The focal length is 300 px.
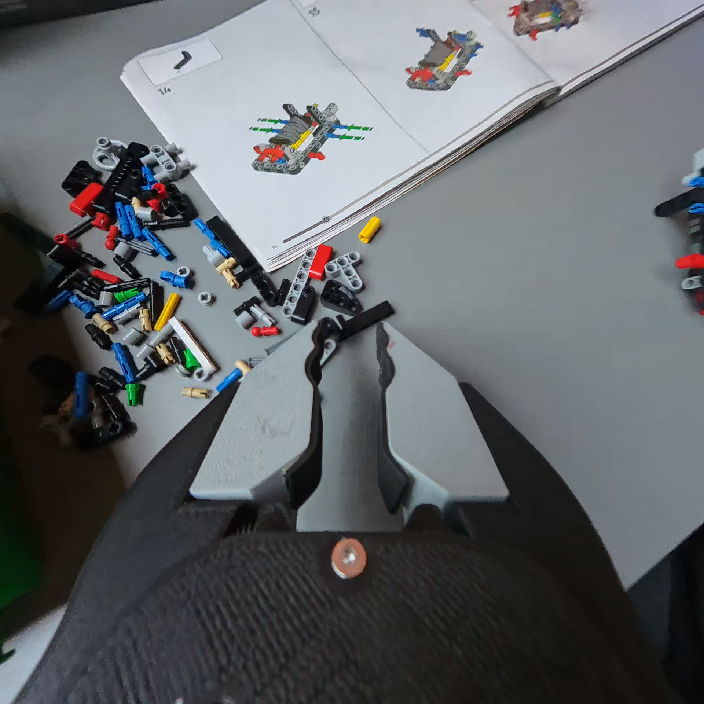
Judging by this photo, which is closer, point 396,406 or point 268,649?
point 268,649

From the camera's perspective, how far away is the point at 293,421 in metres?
0.08

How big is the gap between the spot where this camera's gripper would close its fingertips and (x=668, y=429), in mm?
198

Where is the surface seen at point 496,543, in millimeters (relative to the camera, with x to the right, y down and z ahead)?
(27, 36, 55)

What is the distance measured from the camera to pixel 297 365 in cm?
10.1

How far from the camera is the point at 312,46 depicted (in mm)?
225

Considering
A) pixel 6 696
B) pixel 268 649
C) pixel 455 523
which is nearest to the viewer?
pixel 268 649

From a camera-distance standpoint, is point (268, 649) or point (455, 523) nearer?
point (268, 649)

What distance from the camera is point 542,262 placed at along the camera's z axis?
197mm

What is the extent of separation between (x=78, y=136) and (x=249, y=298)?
0.17 metres

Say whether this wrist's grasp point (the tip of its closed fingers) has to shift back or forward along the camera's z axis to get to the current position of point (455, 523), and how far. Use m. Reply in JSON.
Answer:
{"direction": "back", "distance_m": 0.090}

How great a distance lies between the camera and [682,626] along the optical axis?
0.792 feet

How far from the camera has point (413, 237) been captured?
0.641 feet

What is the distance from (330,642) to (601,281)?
0.806 feet

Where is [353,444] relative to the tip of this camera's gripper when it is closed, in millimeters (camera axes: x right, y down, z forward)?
(1, 66, 9)

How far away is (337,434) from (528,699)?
0.423ft

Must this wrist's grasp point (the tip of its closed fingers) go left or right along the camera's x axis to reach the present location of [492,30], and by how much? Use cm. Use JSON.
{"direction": "right", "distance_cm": 11.2}

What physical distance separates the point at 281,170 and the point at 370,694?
23.7 cm

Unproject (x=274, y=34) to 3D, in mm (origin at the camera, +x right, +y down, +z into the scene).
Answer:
(-59, -243, 226)

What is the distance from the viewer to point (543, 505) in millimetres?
61

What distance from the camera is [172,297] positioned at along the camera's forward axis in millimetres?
169

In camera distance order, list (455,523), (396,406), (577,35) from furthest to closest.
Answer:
(577,35)
(396,406)
(455,523)

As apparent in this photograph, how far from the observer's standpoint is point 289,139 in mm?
206

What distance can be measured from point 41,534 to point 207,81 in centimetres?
29.5

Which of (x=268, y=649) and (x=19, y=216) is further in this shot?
(x=19, y=216)

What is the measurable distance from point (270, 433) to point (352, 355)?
3.96 inches

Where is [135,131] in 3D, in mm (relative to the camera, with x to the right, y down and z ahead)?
(-147, -150, 201)
